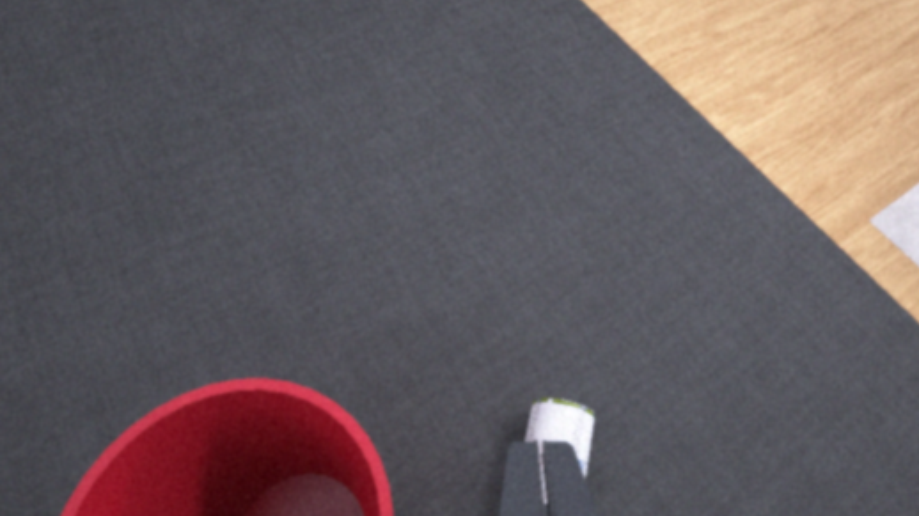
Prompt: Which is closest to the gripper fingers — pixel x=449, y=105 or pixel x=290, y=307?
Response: pixel x=290, y=307

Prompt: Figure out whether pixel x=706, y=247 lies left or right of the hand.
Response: right

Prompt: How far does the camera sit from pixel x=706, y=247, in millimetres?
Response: 292 mm

